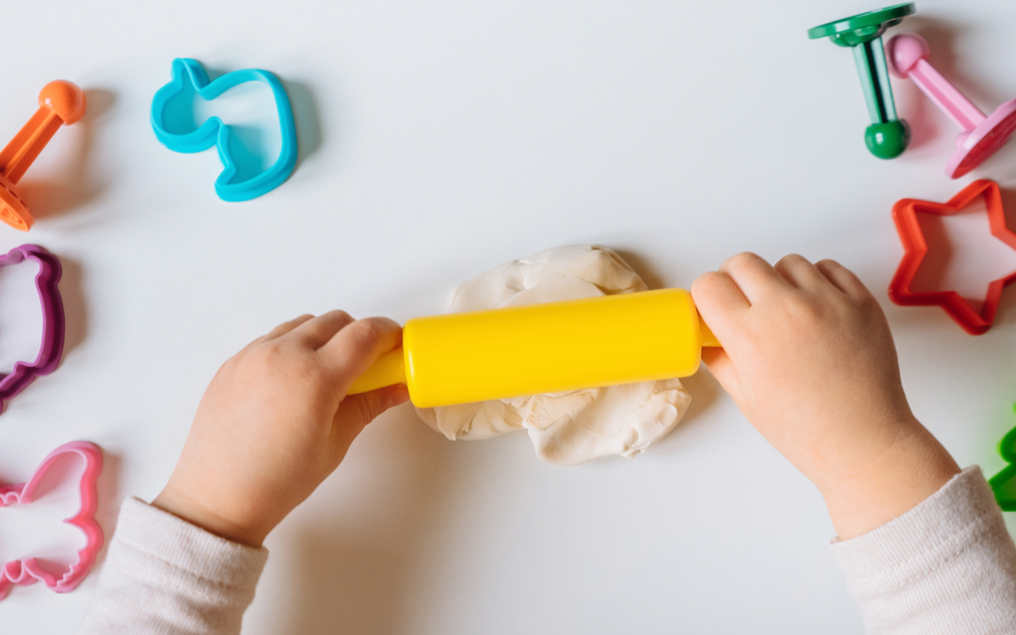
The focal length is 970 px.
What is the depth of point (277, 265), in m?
0.415
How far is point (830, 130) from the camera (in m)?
0.415
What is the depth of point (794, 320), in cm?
35.1
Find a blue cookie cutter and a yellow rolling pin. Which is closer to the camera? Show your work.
Blue cookie cutter: pixel (223, 129), depth ≈ 41.4 cm
Yellow rolling pin: pixel (545, 350), depth ≈ 34.4 cm
Comparison: 34.4 < 41.4
Answer: yellow rolling pin
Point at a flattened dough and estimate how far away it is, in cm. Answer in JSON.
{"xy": [573, 409], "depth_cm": 38.6}
